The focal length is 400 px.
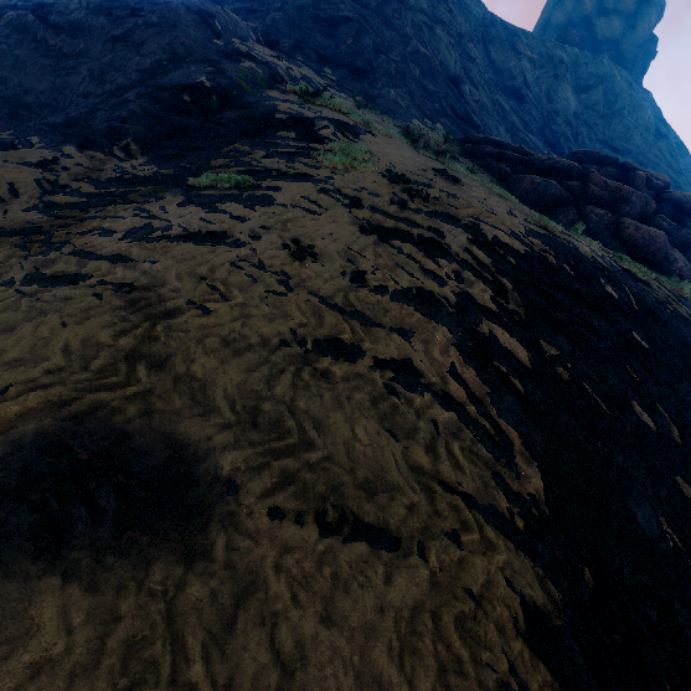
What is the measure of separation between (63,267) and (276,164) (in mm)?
5394

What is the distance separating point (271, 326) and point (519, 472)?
2.68 meters

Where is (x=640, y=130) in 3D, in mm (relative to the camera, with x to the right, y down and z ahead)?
(37221, -27018, 49710)

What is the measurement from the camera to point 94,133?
1100 centimetres

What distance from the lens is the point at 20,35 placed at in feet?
54.4

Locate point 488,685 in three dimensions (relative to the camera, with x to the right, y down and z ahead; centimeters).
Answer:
(72, 171, 195)

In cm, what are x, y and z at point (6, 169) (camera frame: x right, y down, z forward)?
(-710, -368, 856)

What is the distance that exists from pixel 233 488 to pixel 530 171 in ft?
62.2

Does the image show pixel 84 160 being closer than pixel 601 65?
Yes

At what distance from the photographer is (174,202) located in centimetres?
682

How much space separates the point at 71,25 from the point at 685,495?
947 inches

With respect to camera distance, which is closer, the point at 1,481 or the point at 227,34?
the point at 1,481

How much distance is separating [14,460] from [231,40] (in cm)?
2013

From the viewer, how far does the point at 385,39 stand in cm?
2513

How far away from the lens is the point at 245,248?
17.0 ft

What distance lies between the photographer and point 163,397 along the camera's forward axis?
2.93 metres

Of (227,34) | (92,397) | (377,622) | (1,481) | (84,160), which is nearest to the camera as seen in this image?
(377,622)

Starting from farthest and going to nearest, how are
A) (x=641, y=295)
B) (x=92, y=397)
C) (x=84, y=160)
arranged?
(x=84, y=160)
(x=641, y=295)
(x=92, y=397)

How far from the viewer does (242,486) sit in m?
2.48

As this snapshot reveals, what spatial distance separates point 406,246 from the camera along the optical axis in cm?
609

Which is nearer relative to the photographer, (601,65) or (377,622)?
(377,622)

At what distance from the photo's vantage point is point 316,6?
84.0 ft

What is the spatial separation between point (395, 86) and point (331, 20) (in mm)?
7370
